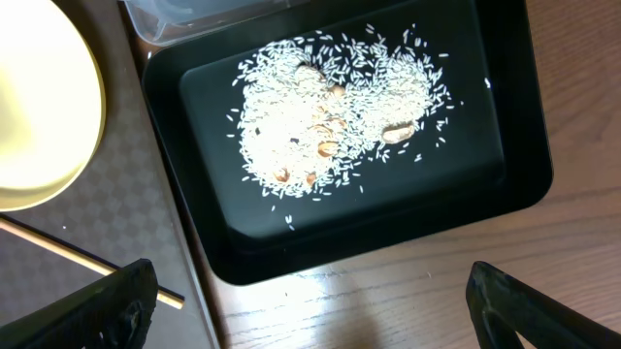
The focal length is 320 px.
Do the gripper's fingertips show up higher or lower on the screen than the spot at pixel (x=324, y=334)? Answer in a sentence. In the photo, the gripper's fingertips appear higher than the spot at pixel (x=324, y=334).
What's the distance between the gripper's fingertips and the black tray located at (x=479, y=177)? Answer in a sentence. The gap between the jaw tips and the black tray located at (x=479, y=177) is about 9.3 inches.
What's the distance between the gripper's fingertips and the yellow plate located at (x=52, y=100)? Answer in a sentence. The gap between the jaw tips and the yellow plate located at (x=52, y=100) is about 11.2 inches.
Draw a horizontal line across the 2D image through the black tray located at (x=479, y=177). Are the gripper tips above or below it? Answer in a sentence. In the 2D image, the gripper tips are below the black tray located at (x=479, y=177).
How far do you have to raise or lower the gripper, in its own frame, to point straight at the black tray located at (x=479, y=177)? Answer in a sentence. The gripper's vertical error to the black tray located at (x=479, y=177), expressed in its own frame, is 1.8 inches down.
